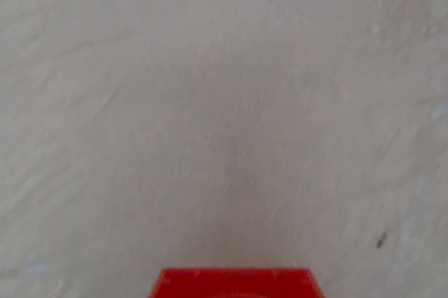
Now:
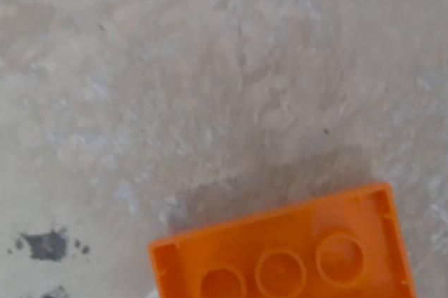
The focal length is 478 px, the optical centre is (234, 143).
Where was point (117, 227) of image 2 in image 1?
out of view
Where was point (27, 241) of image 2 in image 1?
out of view
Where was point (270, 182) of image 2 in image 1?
out of view
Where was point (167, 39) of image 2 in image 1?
out of view
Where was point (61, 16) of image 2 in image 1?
out of view
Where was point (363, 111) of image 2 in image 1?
out of view
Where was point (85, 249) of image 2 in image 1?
out of view
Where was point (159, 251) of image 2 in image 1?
out of view
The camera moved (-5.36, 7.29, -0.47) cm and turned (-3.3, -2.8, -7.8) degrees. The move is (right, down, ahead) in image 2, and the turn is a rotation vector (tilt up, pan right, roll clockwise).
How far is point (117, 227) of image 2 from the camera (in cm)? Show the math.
In image 1: out of view, so can't triangulate
Depth ≈ 13.9 cm
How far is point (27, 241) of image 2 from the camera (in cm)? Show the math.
In image 1: out of view, so can't triangulate
Depth ≈ 14.1 cm
